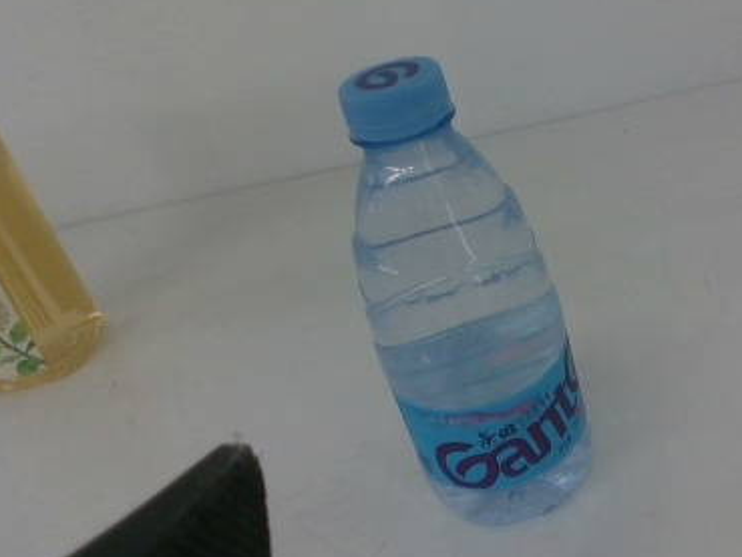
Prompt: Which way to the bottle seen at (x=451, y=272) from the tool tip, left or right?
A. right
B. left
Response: B.

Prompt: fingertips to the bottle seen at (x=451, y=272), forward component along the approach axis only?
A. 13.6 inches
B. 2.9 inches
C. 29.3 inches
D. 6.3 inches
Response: D.

